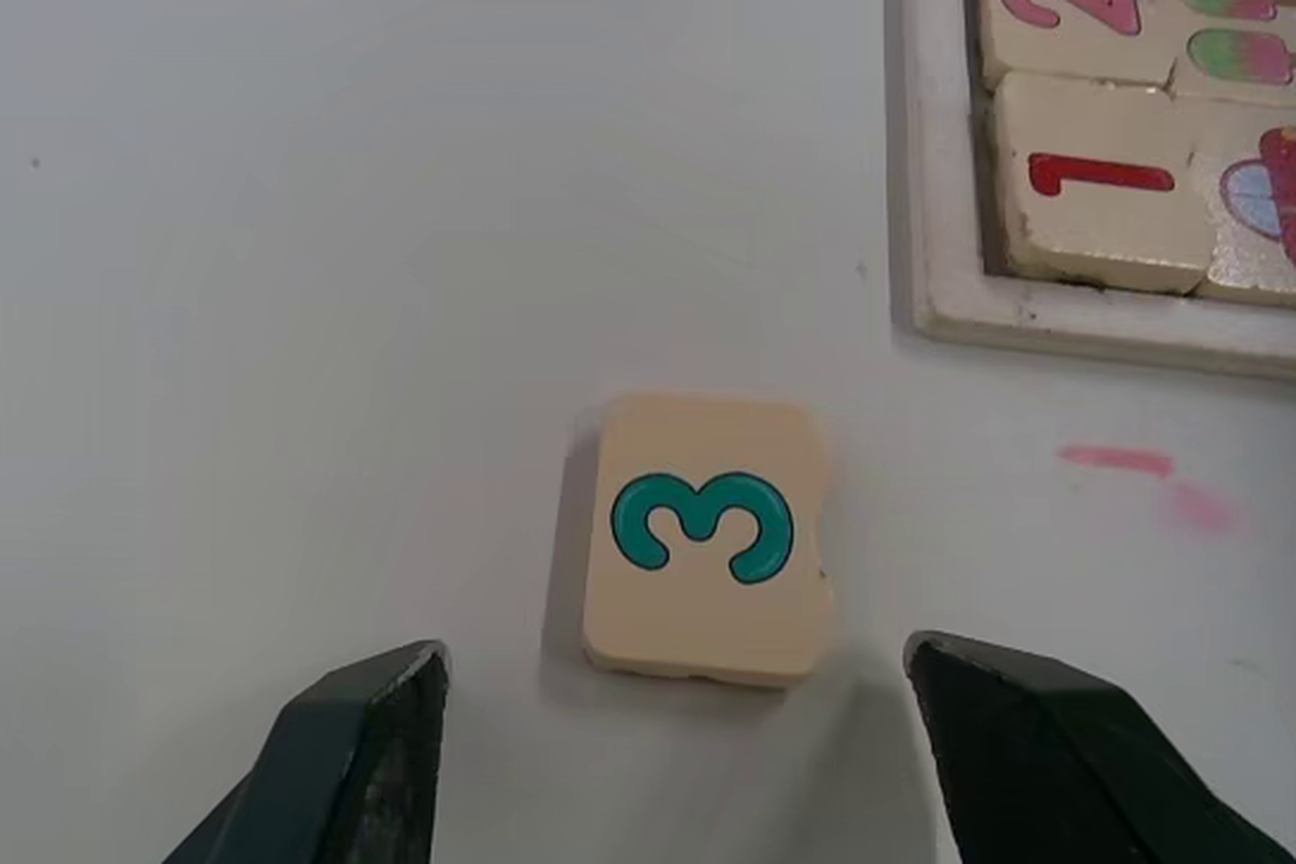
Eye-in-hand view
Picture this frame reflected across its horizontal center line. On which side of the red car, left or right, does the tile located at (x=706, y=581) land?
Answer: left
Going left to right through the image, is the red car the first of the tile located at (x=706, y=581) and the red car you would count?
Answer: no
If I flick the puzzle board located at (x=1135, y=165) sideways toward whichever left-or-right border of the image is closest, does it go right or left?
Answer: right
